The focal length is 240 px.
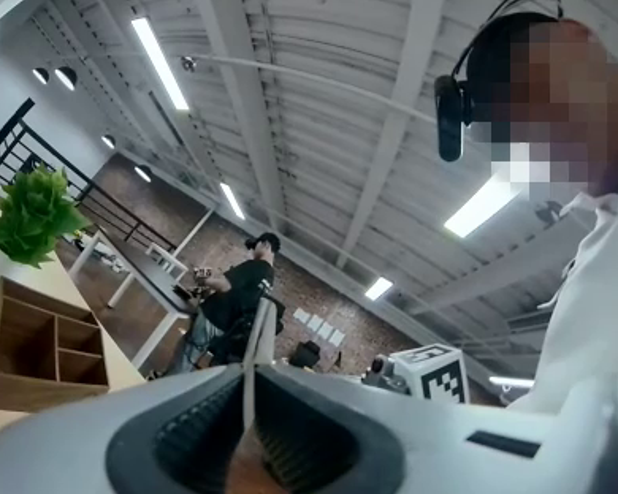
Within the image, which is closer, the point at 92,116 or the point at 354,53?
the point at 354,53

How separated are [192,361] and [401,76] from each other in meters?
2.33

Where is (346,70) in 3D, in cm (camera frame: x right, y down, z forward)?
(36.4, -143.4, 174.1)

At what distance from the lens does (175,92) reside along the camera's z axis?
208.5cm

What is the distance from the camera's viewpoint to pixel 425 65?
1171mm

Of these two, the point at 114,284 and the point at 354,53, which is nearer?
the point at 354,53

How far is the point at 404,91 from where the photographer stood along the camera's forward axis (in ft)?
4.53

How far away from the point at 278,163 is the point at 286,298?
2.71 meters

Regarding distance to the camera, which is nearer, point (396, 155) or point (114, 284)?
point (396, 155)

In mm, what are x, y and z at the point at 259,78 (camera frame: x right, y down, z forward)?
(-447, -1776, 2168)

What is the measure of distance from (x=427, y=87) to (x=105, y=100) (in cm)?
641.0

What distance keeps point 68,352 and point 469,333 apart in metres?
4.98

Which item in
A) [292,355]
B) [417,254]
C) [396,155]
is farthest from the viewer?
[292,355]

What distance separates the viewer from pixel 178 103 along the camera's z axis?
7.324 ft

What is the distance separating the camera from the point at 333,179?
3157mm

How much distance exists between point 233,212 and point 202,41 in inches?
137.90

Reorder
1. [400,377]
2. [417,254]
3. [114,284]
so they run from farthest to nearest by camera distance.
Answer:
[417,254], [114,284], [400,377]

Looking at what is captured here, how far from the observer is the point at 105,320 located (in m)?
1.72

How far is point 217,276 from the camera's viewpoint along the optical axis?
60.28 inches

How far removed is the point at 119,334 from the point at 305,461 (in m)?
2.51

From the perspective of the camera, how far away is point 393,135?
174.5 centimetres

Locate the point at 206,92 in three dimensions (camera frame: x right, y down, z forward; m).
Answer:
(-1.327, -2.186, 2.782)

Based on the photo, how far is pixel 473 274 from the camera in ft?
9.56
